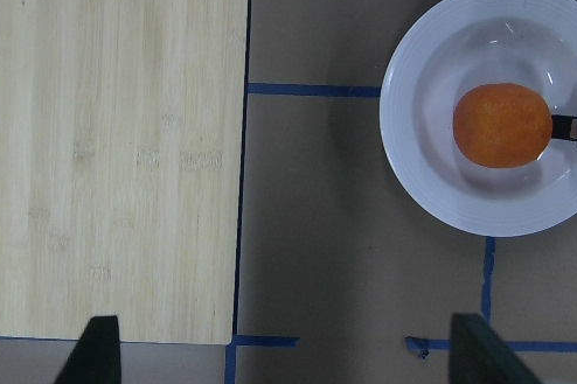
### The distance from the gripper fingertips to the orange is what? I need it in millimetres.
346

